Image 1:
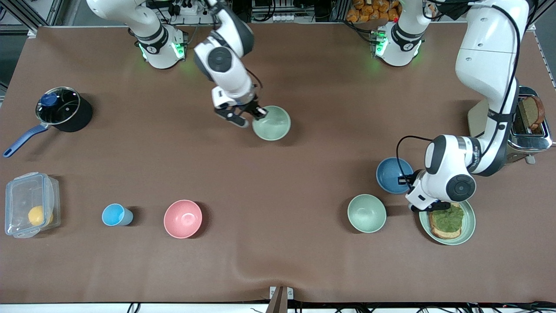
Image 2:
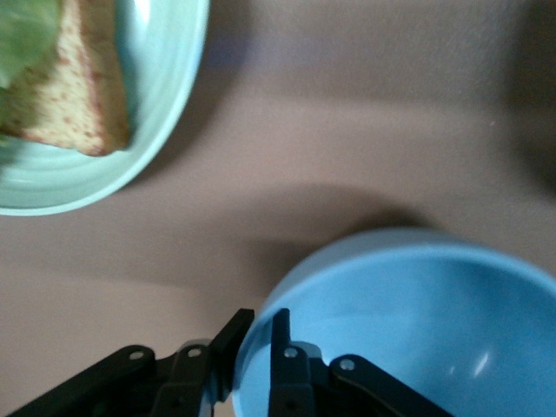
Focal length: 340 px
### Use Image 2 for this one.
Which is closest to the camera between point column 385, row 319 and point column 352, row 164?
point column 352, row 164

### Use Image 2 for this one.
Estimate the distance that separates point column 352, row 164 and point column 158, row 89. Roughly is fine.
about 85 millimeters

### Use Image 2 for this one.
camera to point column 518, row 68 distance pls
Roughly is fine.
about 124 millimeters

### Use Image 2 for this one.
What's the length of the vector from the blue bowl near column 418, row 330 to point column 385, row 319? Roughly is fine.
about 19 millimeters

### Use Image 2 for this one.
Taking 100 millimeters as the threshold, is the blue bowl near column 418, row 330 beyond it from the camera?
yes

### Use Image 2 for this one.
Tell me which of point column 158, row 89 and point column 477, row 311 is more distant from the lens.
point column 477, row 311

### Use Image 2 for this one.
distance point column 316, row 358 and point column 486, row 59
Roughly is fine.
about 128 millimeters

